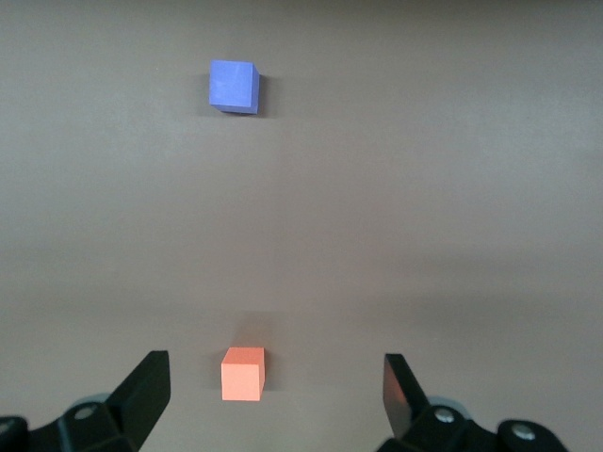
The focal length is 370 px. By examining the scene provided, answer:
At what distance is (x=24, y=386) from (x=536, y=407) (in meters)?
0.913

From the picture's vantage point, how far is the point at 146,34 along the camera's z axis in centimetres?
55.6

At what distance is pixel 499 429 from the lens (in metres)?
0.102

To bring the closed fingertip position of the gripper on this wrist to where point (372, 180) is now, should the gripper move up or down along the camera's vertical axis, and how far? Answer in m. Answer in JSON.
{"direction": "up", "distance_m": 0.135}

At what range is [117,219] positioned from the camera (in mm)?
601

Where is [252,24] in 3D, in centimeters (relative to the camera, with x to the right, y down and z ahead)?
(-7.9, -30.8, 55.1)

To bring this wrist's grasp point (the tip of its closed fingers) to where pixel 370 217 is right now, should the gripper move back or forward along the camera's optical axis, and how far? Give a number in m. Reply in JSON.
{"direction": "forward", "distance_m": 0.427}

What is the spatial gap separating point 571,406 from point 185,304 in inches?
27.36

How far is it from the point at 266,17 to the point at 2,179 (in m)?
0.502

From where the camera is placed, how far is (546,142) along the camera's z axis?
567mm

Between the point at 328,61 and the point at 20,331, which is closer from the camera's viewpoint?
the point at 328,61

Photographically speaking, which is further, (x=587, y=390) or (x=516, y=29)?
(x=587, y=390)

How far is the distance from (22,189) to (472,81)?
0.744 meters

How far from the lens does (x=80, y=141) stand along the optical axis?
1.912 feet

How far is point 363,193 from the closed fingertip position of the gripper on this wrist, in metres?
0.450

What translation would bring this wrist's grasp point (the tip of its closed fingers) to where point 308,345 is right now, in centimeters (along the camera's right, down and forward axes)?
(1.9, 14.3, 46.3)

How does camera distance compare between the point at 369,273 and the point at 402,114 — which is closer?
the point at 402,114

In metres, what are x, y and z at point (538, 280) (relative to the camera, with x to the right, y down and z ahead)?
(0.390, 0.088, 0.600)

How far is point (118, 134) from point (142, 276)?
0.775 ft

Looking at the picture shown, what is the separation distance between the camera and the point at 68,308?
0.626 m

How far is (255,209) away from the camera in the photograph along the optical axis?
1.948ft

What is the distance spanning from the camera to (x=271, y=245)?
602 millimetres

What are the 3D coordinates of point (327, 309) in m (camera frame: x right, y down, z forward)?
(0.040, 0.138, 0.616)

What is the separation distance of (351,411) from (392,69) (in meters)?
0.578

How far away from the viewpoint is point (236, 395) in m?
0.583
